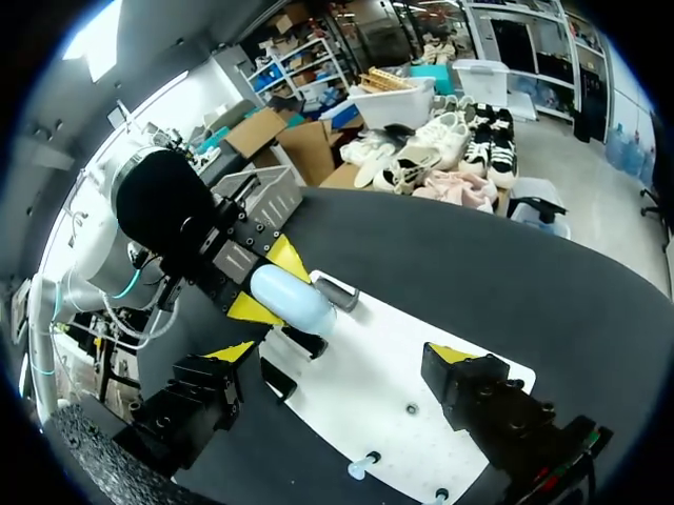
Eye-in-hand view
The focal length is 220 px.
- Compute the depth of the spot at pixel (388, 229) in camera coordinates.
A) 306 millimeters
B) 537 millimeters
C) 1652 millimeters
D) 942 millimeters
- A
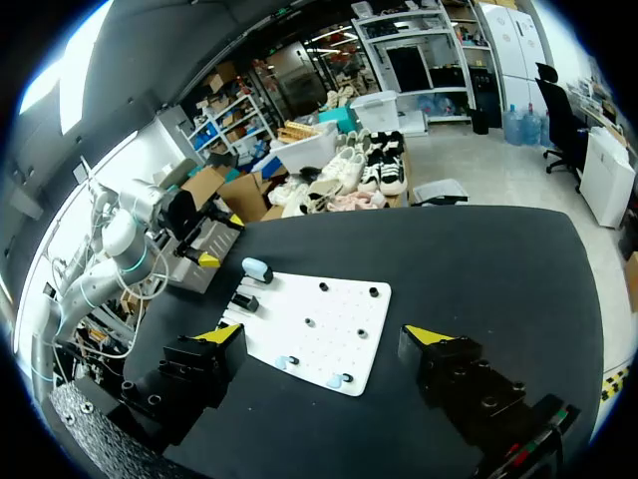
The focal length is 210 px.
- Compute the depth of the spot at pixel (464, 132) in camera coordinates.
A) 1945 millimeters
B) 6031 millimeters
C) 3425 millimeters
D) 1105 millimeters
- A
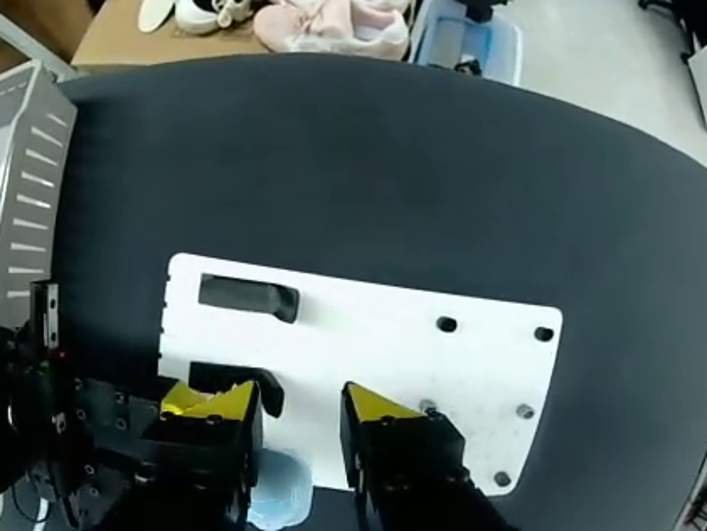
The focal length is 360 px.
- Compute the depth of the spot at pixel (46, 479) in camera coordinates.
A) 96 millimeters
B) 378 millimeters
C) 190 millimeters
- A
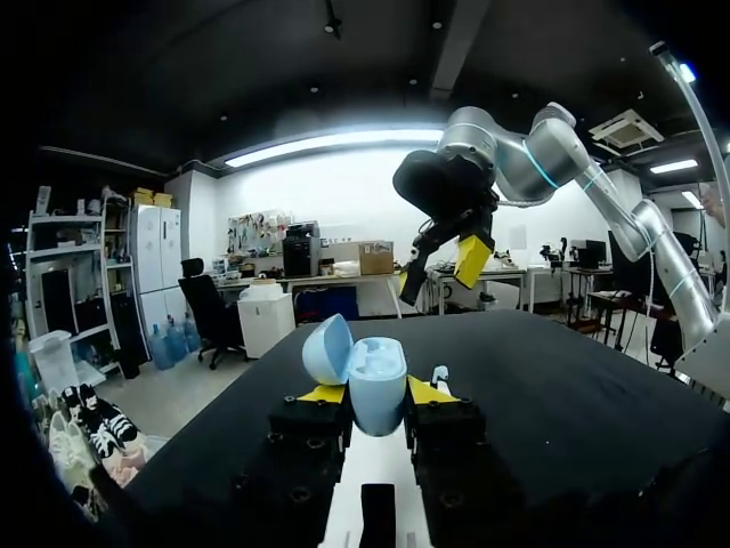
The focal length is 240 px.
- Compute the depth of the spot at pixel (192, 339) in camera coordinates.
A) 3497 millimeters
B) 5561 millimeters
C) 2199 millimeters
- C
